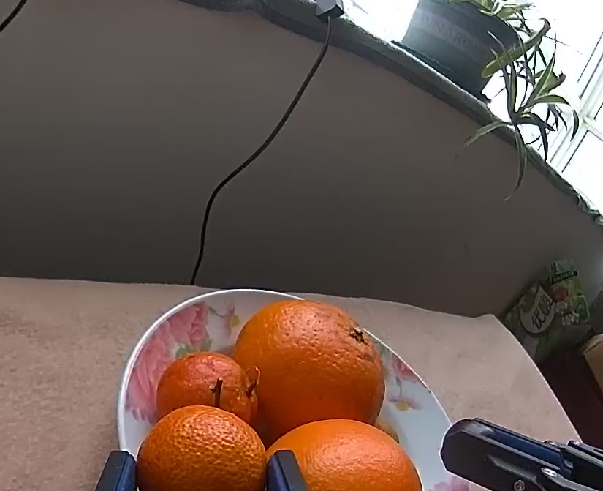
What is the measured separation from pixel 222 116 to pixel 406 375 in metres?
0.243

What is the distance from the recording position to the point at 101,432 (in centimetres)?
15.8

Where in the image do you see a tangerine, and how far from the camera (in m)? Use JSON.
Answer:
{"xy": [201, 465], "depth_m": 0.098}

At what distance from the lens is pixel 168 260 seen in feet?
1.356

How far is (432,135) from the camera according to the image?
480 mm

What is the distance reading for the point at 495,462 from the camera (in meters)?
0.152

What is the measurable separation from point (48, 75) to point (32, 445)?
0.254m

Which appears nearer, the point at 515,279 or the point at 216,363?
the point at 216,363

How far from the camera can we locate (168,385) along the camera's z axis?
147 mm

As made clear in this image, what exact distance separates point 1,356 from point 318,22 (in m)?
0.335

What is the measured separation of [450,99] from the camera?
46.1 centimetres

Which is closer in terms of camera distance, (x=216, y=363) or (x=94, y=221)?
(x=216, y=363)

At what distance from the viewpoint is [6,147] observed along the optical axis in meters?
0.279

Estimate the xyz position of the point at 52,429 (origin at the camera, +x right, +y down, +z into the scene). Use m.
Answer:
(-0.098, 0.071, 0.148)

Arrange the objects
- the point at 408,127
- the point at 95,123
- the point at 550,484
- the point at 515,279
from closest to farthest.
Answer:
1. the point at 550,484
2. the point at 95,123
3. the point at 408,127
4. the point at 515,279

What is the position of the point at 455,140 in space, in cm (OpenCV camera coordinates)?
(18.3, -12.8, 50.0)

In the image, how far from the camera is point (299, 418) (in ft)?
0.551

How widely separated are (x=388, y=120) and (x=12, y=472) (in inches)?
16.82
